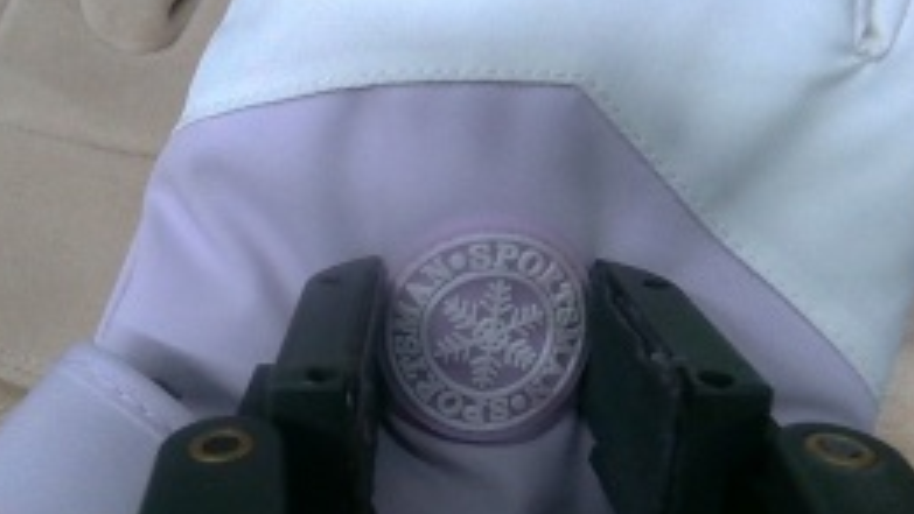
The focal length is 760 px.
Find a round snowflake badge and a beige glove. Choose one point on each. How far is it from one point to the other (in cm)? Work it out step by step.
Round snowflake badge: at (485, 333), depth ≈ 9.1 cm
Beige glove: at (15, 99), depth ≈ 14.8 cm
Gap across the image ≈ 9.6 cm
Depth gap = 14.8 − 9.1 = 5.7 cm
Straight-line distance = √(gap across the image² + depth gap²) = √(9.6² + 5.7²) = 11.2 cm
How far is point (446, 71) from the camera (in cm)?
10.6
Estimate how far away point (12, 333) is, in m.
0.12
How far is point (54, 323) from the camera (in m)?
0.12
